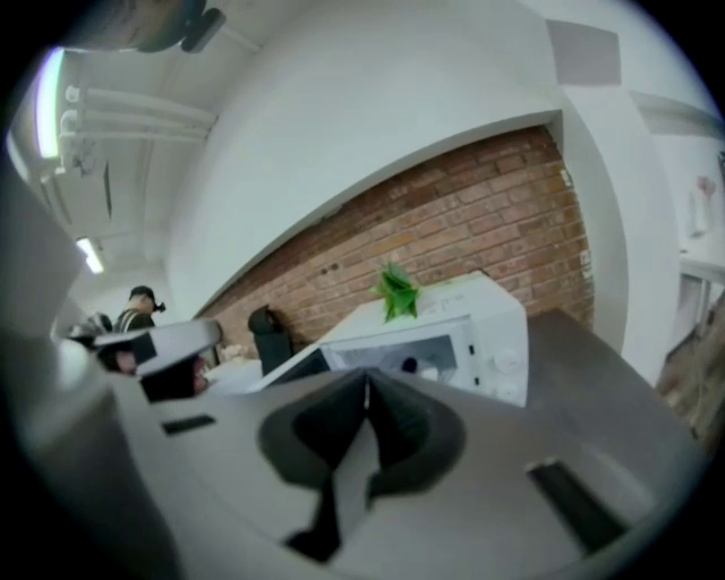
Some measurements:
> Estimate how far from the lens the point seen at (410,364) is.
47 cm
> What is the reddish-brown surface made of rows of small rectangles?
It is a brick wall.
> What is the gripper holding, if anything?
Nothing that can be seen
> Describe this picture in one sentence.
A fisheye view over a gripper shows a white microwave with a green leafy-looking item on top, in front of a brick wall, with a person in a dark cap off to the left.
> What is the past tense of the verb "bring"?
Brought
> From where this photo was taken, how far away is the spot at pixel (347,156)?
51 cm
